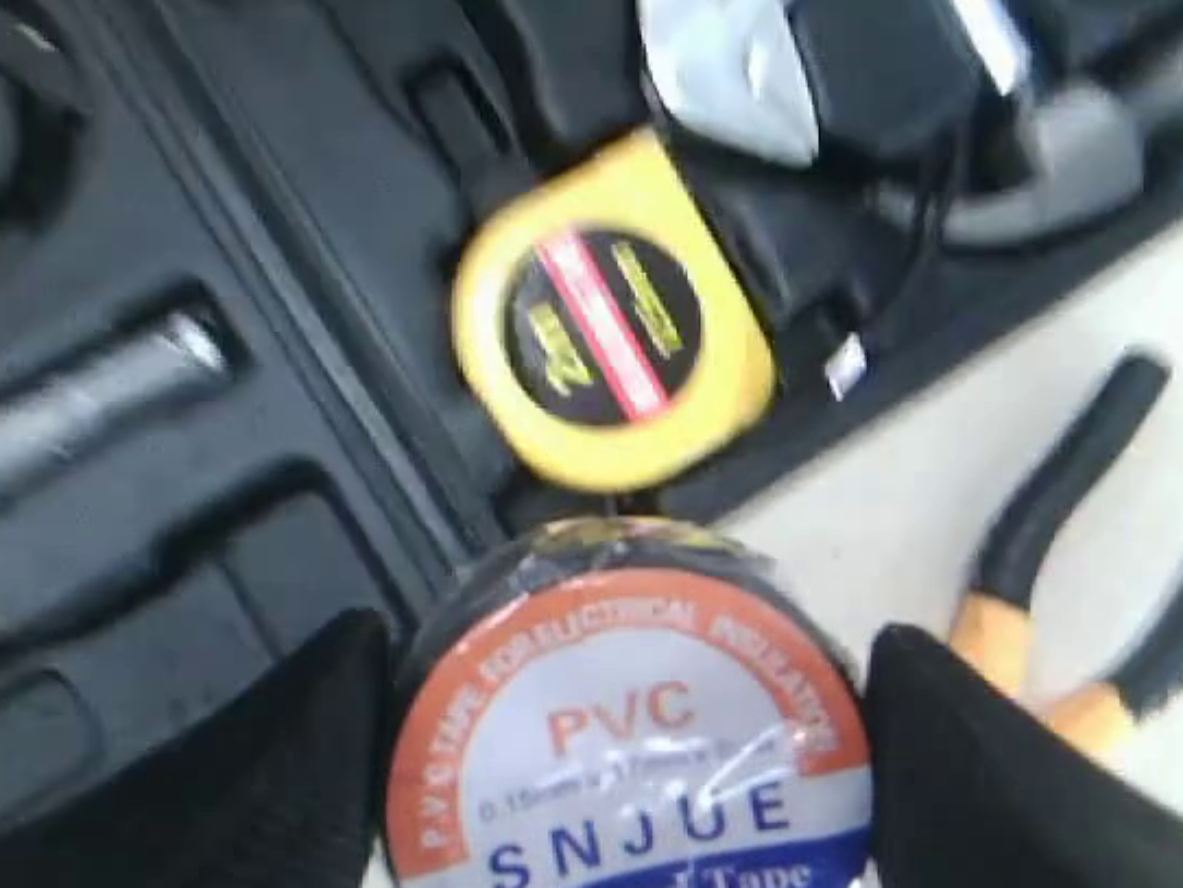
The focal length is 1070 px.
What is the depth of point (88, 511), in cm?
19.6
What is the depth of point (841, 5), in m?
0.231
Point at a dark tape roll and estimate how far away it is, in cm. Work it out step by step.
Pixel: (631, 775)
Edges: (393, 757), (867, 757)
Apparent size = 867 - 393 = 474 px
Physical size ≈ 5.0 cm
Distance from the camera = focal length * physical size / apparent size = 1070 * 5.0 / 474 = 11.3 cm
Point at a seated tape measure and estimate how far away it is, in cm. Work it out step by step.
Pixel: (612, 345)
Edges: (527, 195), (680, 469)
Apparent size = sqrt((680 - 527)^2 + (469 - 195)^2) = 314 px
Physical size ≈ 6.1 cm
Distance from the camera = focal length * physical size / apparent size = 1070 * 6.1 / 314 = 20.8 cm
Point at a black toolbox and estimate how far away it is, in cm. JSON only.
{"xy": [199, 132], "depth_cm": 19.9}
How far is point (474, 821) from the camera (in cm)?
11.2
